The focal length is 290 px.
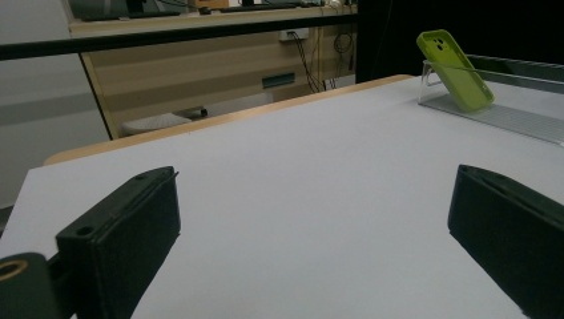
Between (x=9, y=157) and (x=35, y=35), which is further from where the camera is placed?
(x=9, y=157)

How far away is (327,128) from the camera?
1.406 ft

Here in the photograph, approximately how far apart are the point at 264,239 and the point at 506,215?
18.5 centimetres

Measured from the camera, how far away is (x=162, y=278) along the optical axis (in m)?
0.205

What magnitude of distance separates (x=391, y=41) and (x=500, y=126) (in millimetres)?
1120

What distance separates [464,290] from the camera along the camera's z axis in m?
0.186

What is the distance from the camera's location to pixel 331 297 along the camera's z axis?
187mm

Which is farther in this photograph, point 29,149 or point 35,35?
point 29,149

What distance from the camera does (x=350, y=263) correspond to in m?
0.210

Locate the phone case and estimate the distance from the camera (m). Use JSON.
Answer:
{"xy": [455, 71], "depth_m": 0.431}

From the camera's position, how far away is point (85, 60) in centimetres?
115.9

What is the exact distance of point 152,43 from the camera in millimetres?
990

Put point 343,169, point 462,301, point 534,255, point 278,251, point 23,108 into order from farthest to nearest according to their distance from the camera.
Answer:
point 23,108 > point 343,169 > point 278,251 > point 462,301 > point 534,255

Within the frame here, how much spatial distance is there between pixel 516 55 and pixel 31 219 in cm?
126.8

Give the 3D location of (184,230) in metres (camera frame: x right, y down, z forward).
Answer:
(-0.085, 0.061, 0.249)

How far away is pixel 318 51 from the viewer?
5.502 feet

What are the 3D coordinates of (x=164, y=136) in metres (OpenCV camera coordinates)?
(-0.199, -0.039, 0.485)

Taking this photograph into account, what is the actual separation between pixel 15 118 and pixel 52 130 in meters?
0.117
